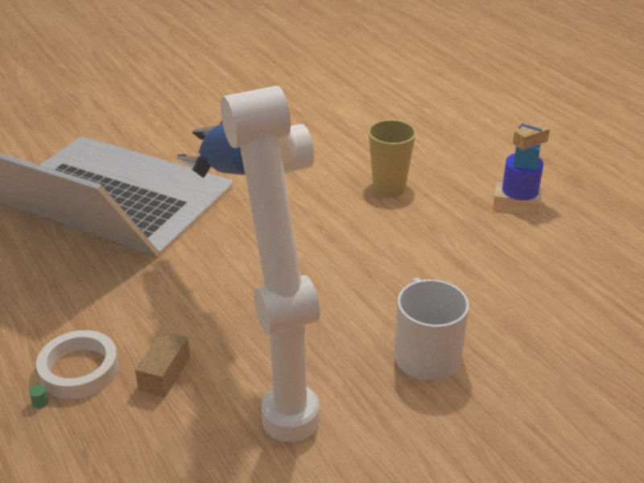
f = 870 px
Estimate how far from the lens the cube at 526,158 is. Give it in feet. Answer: 4.5
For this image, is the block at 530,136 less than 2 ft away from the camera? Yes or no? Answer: No
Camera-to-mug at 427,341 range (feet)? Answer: 3.6
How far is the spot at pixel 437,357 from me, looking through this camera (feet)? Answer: 3.6
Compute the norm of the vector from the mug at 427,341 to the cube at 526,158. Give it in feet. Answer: 1.4
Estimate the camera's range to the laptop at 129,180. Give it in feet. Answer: 4.9
